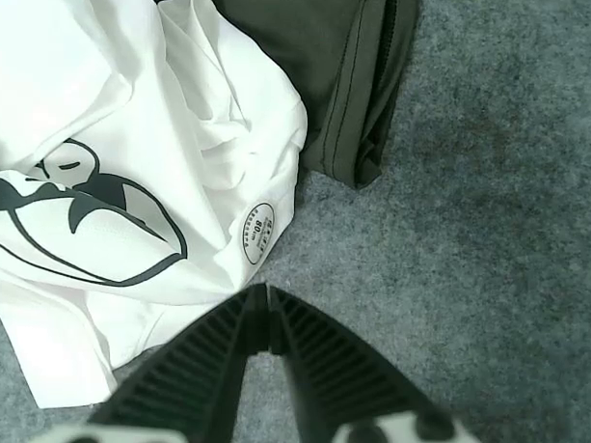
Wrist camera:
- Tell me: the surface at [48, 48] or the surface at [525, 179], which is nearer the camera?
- The surface at [48, 48]
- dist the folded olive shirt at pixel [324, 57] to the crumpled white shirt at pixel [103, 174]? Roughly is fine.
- 5 inches
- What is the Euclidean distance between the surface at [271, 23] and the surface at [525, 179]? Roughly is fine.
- 7 inches
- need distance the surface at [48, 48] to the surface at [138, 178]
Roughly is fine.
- 3 inches
